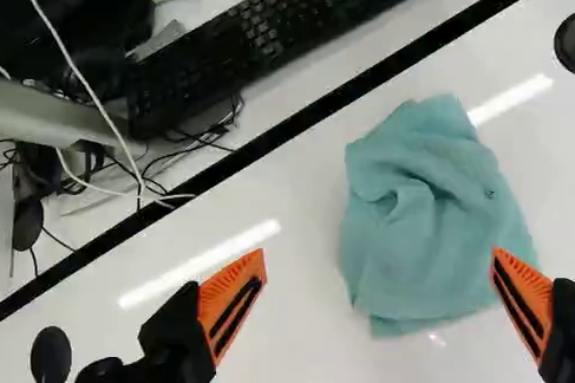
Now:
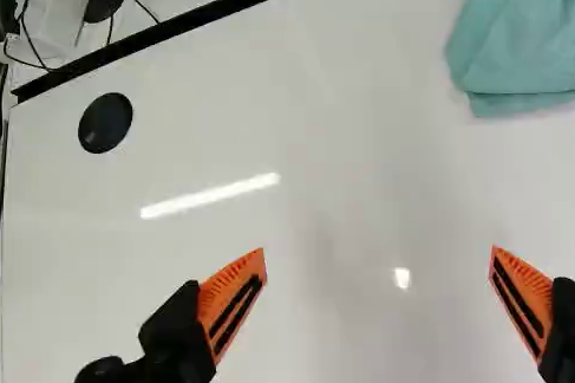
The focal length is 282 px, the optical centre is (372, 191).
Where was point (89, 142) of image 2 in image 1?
[43, 380]
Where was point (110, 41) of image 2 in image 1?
[37, 272]
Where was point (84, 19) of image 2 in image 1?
[13, 247]
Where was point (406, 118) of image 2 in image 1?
[311, 342]
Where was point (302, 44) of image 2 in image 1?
[206, 263]
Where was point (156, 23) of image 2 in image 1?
[71, 251]
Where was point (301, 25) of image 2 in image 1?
[202, 242]
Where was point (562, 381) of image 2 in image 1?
on the gripper
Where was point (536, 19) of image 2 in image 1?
[407, 251]
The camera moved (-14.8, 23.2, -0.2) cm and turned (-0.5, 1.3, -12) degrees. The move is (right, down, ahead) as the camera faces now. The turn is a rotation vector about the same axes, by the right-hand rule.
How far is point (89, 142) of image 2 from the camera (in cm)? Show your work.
Same point in image 1: (43, 380)
Lens distortion: too large to triangulate
Estimated depth: about 38.1 cm
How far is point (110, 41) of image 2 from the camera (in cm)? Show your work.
Same point in image 1: (37, 272)
Lens distortion: too large to triangulate
Estimated depth: about 40.4 cm
